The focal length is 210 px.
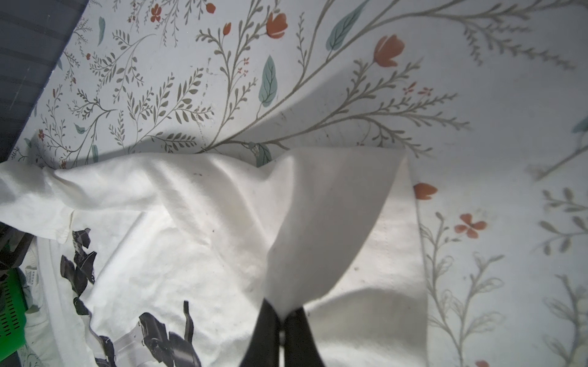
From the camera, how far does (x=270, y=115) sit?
148 millimetres

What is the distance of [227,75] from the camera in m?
0.16

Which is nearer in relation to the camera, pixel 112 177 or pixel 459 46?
pixel 459 46

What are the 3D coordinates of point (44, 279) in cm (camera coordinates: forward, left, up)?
(37.8, 44.1, -17.5)

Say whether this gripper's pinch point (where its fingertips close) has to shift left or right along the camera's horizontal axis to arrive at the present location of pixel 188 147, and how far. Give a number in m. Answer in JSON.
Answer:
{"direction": "left", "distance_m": 0.086}

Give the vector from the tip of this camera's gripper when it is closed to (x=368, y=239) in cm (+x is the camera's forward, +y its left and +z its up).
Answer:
(3.3, -5.3, 1.5)

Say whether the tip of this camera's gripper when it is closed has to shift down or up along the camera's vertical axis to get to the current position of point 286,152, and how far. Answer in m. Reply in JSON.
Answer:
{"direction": "up", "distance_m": 0.068}

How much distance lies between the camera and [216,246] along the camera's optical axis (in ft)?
0.57

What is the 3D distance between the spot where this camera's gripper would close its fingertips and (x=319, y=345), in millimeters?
83

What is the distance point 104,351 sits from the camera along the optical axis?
0.975 ft

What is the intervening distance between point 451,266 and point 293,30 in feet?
0.53

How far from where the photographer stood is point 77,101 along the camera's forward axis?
26.1 cm

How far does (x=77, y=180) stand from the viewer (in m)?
0.27

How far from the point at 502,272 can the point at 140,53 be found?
0.31 metres

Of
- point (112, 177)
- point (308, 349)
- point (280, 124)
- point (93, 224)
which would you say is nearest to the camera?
point (308, 349)

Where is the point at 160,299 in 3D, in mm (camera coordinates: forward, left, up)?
(224, 134, -123)

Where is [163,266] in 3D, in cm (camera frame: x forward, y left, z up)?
(21.6, 12.7, -8.6)

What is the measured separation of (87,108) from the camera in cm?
25.2

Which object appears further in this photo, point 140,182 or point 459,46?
point 140,182

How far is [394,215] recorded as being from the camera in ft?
0.39

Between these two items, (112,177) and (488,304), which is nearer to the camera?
(488,304)

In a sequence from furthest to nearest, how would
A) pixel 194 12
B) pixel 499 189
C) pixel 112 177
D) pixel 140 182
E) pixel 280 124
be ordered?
pixel 112 177
pixel 140 182
pixel 194 12
pixel 280 124
pixel 499 189

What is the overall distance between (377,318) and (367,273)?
27 millimetres

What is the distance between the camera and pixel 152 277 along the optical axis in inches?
8.91

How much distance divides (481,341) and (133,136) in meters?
0.31

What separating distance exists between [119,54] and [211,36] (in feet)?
0.41
